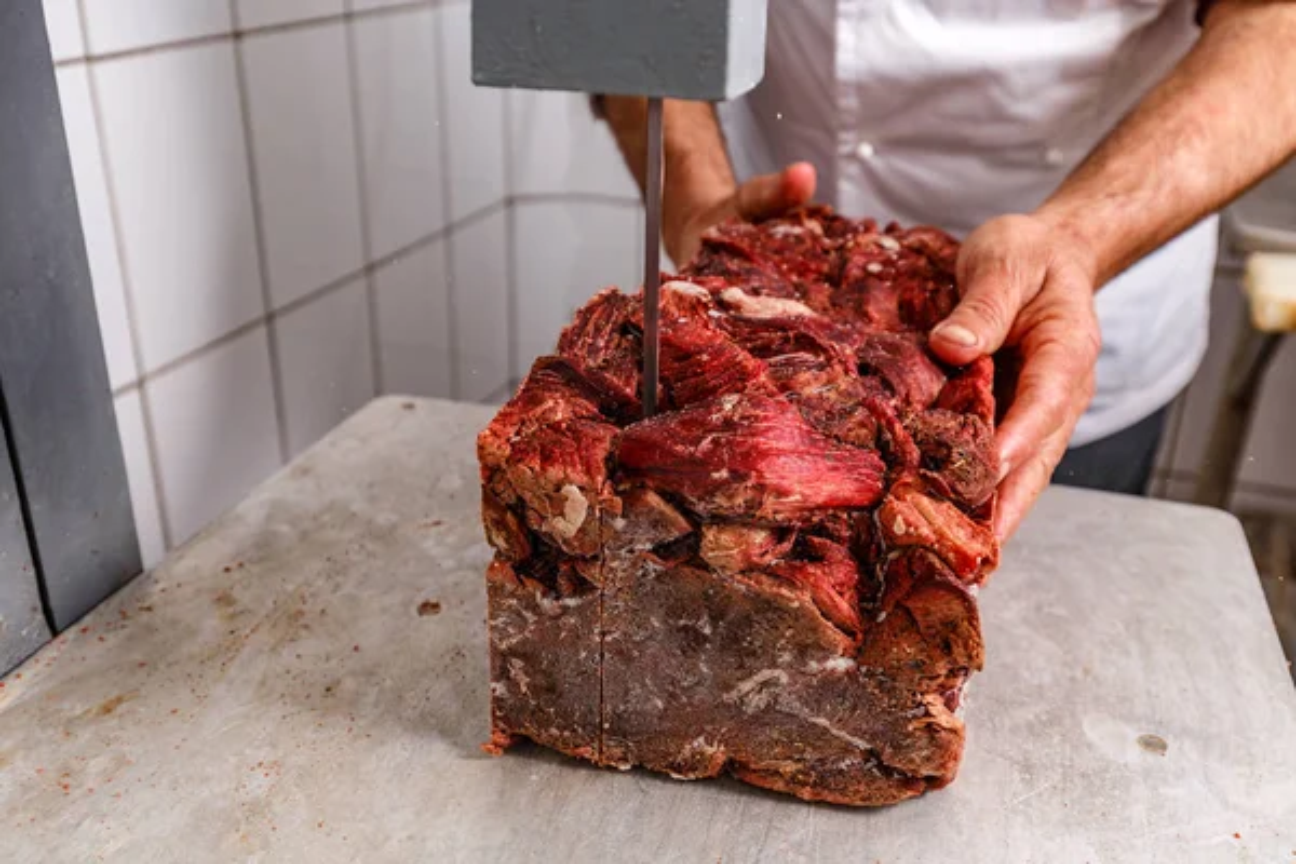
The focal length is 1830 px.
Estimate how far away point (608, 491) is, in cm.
99.3
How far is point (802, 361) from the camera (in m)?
1.08
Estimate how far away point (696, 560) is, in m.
1.01
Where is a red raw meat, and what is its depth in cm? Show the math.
Position in the image: (750, 523)
Opposite edges: (655, 770), (862, 221)
Size in pixels = √((862 - 655)² + (770 - 221)²) = 587 px
Real size ≈ 33.0 cm
Distance from the camera = focal length · real size / size in pixels = 1830 · 33.0 / 587 = 102.9 cm
